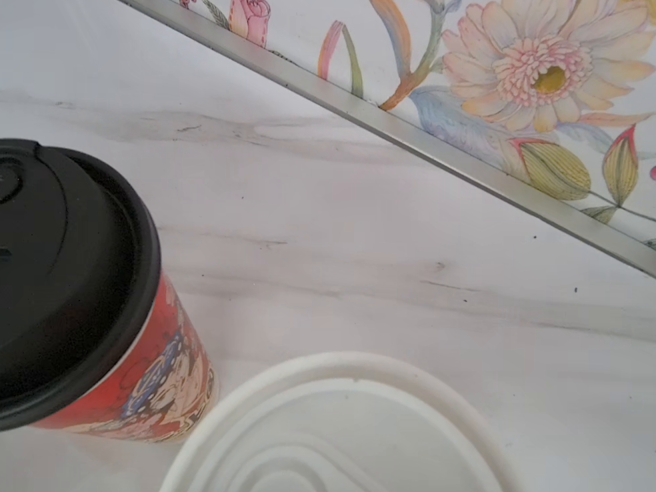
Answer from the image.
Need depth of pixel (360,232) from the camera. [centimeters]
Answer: 34.2 centimetres
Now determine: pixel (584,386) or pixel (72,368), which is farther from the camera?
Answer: Pixel (584,386)
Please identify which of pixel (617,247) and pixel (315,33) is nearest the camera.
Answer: Pixel (617,247)
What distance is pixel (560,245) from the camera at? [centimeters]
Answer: 33.8 centimetres
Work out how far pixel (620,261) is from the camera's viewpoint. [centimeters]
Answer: 33.5 centimetres
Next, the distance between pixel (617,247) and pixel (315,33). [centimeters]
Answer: 30.9 centimetres
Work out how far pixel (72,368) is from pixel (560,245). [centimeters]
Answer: 32.9 centimetres
